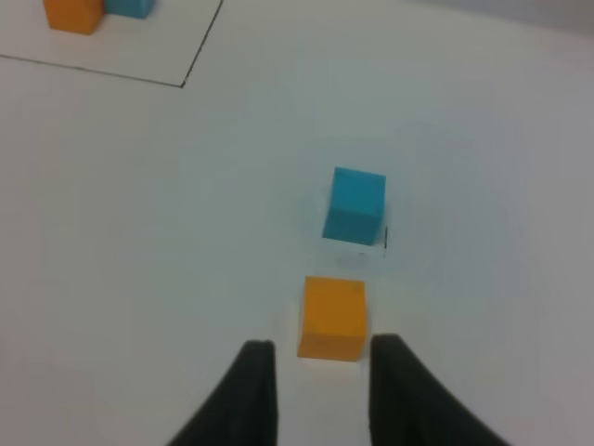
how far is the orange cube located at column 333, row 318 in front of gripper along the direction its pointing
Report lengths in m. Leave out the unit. 0.201
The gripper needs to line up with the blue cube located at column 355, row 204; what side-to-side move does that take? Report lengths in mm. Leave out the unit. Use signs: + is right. 47
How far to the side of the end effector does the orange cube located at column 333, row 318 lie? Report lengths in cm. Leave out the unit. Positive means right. 2.5
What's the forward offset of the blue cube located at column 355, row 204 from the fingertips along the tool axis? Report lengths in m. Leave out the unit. 0.285
